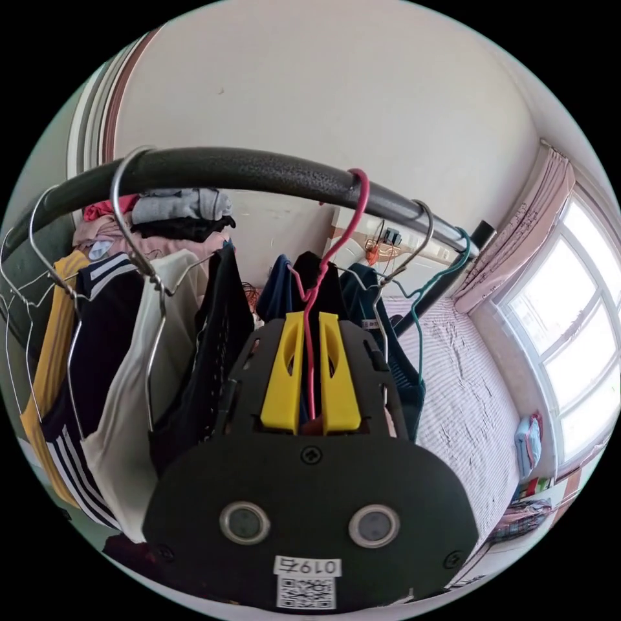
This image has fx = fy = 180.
Input: How distant is the point at [444, 261] from the point at [264, 401] in centimeters? Digits only.
Output: 166.4
Input: With the point at [317, 215] as zero, what's the depth of the point at [394, 238] in centimeters? Digits only.
Output: 14.0
Input: Quick one: the point at [359, 255] or the point at [279, 389], which is farther out from the camera?
Output: point at [359, 255]
